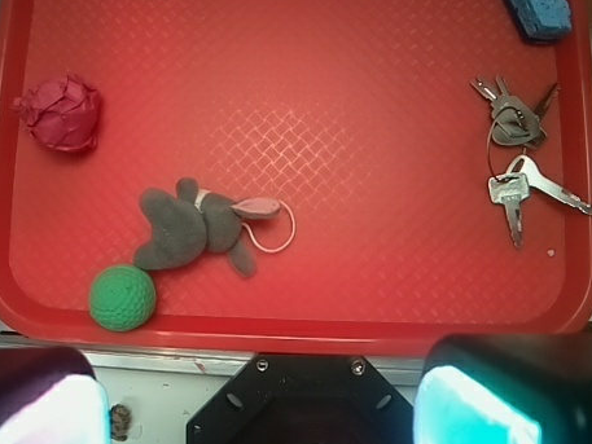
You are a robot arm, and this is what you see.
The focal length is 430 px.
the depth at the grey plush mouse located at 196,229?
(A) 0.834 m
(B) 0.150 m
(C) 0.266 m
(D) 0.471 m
(C) 0.266 m
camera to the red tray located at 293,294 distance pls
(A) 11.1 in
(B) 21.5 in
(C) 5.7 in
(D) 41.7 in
(A) 11.1 in
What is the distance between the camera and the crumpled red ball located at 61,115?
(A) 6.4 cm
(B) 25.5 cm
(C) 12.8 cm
(B) 25.5 cm
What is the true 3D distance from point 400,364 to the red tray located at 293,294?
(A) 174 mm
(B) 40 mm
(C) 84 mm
(C) 84 mm
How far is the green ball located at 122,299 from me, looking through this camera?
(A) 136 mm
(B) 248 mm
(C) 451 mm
(B) 248 mm
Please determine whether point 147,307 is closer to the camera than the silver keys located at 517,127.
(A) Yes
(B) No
(A) Yes
